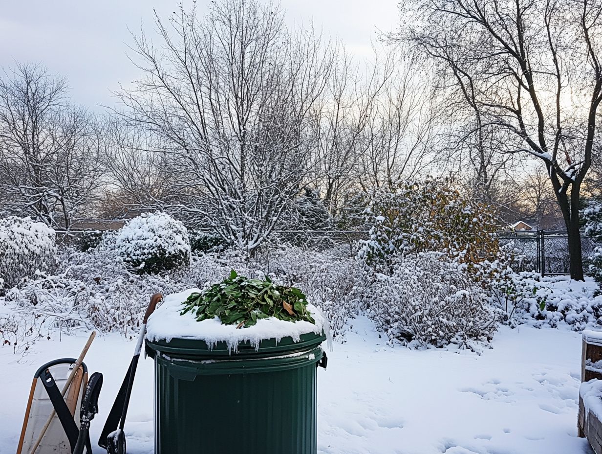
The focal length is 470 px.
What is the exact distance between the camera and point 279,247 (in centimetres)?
1108

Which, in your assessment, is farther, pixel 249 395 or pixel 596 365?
pixel 596 365

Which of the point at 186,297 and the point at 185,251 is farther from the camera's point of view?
the point at 185,251

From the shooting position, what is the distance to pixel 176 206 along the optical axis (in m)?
11.1

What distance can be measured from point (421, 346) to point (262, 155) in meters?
6.49

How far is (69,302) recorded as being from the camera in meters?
6.87

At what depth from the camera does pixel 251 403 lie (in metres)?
2.14

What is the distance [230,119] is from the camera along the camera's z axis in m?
11.2

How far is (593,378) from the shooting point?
3.07 m

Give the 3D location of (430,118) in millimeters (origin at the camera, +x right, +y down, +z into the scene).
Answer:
(4626, -3877, 16891)

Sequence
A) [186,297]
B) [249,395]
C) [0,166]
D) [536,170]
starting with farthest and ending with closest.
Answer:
[0,166], [536,170], [186,297], [249,395]

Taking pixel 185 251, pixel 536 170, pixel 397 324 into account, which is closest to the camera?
pixel 397 324

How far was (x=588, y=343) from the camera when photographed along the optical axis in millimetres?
3137

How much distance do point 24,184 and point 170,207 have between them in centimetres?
923

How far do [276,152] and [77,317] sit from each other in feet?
19.0

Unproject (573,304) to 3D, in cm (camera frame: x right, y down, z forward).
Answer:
(408, 116, 709)

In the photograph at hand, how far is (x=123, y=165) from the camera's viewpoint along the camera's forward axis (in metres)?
14.3

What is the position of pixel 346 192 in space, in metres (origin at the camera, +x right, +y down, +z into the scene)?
(1.31, -0.99, 13.58)

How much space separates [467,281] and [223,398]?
478 centimetres

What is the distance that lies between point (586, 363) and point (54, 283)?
7.50 meters

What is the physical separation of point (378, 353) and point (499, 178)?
925 cm

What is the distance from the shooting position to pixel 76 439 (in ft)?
8.41

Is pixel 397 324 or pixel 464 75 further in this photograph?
pixel 464 75
